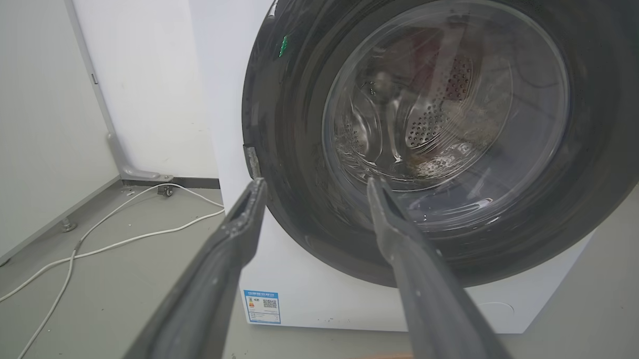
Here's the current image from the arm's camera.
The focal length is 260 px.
- pixel (x=198, y=180) observed depth: 1.073 m
- shallower of pixel (x=610, y=208) and pixel (x=203, y=231): pixel (x=610, y=208)
- pixel (x=382, y=44) depth: 0.305 m
- pixel (x=610, y=126) depth (from camera): 0.271 m
